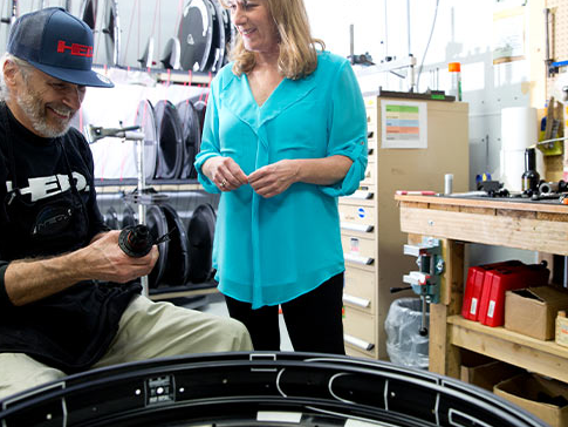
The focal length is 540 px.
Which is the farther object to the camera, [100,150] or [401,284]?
[100,150]

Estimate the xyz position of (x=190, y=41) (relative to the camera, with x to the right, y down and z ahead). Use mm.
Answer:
(-696, -1275, 3975)

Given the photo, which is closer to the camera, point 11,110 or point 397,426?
point 397,426

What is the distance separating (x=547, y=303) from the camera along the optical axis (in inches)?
69.2

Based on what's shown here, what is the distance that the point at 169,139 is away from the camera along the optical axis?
3.81 m

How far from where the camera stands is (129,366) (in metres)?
0.71

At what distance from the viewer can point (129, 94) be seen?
3930mm

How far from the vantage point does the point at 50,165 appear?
119cm

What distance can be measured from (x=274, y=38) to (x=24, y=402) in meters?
1.01

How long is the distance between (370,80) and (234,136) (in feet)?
8.46

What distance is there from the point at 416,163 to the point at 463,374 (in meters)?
1.00

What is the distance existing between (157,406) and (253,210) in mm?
656

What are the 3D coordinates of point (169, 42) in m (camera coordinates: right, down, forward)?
(-0.83, -1.23, 3.86)

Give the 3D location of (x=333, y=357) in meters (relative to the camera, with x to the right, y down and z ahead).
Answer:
(0.07, 0.19, 0.73)

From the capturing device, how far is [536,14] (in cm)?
244

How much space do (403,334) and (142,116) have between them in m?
2.51

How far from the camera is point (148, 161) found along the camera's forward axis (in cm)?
376

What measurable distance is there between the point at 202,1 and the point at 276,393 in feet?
11.6

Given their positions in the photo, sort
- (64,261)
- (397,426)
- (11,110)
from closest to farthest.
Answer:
(397,426) < (64,261) < (11,110)

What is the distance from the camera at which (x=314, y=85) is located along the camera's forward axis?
130cm

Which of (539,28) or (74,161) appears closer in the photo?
(74,161)

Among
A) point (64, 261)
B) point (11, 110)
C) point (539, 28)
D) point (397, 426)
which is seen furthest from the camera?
point (539, 28)

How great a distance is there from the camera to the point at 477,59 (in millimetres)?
2856
